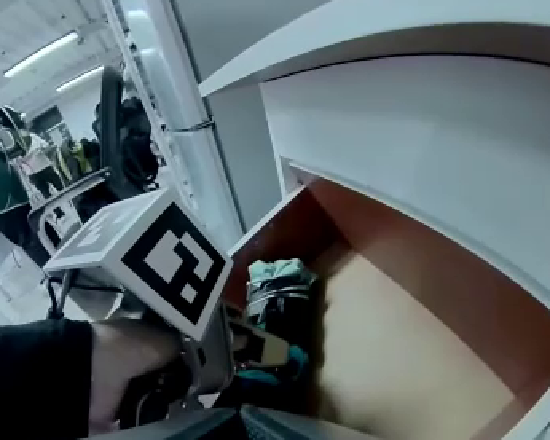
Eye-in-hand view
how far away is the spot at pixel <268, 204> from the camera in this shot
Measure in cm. approx. 66.2 centimeters
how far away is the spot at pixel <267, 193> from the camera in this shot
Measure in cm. approx. 64.9 centimeters
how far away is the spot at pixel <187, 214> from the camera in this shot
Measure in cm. approx. 13.8 centimeters
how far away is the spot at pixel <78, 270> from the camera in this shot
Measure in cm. approx. 10.4 centimeters
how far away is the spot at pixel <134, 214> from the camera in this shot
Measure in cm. approx. 11.5 centimeters
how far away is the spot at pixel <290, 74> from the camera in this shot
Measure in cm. approx. 19.7 centimeters
